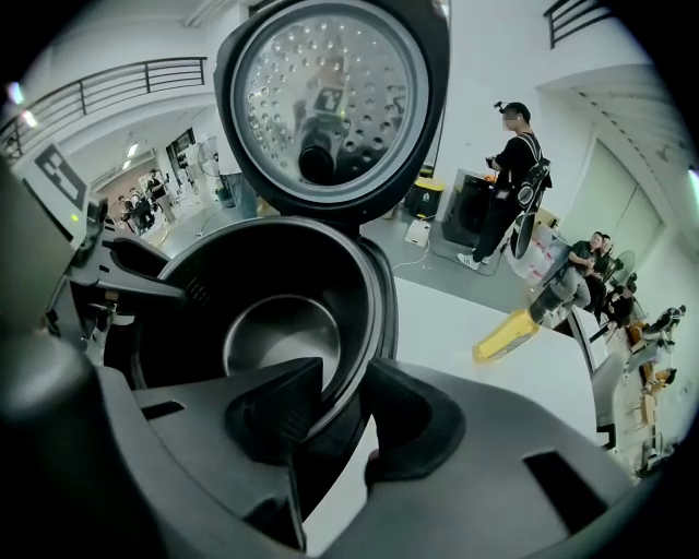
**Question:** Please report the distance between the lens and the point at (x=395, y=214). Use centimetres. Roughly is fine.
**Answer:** 237cm

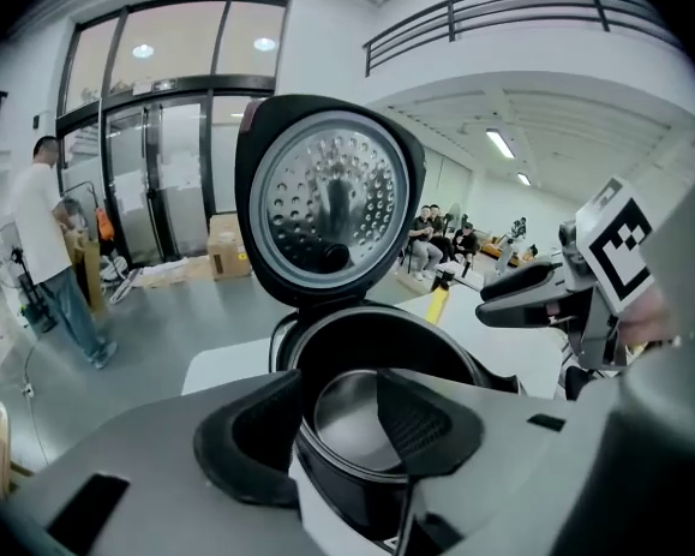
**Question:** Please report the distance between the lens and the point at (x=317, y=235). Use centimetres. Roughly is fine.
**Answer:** 23cm

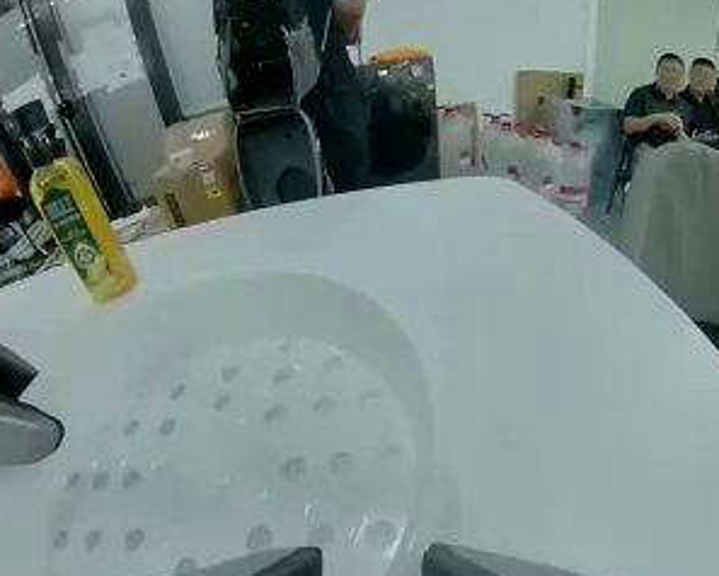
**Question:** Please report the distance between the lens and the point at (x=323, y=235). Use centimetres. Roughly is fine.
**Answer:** 38cm

